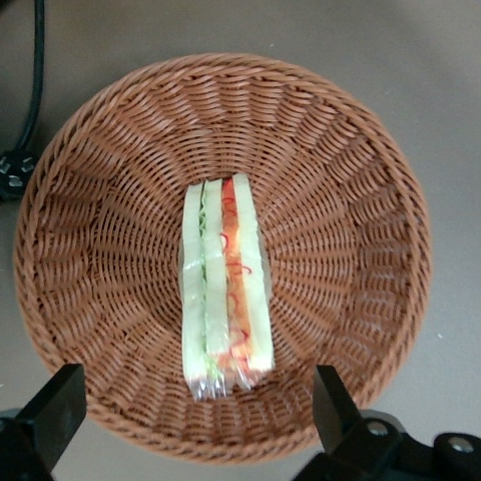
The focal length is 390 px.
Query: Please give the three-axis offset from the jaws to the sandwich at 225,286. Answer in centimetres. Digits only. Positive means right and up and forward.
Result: (1.0, 1.8, 6.9)
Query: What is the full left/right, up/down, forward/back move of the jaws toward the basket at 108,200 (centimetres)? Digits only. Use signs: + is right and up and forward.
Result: (-8.3, 6.3, 15.4)
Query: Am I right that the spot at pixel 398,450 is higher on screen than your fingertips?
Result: no
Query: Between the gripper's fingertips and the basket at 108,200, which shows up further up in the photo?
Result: the basket at 108,200
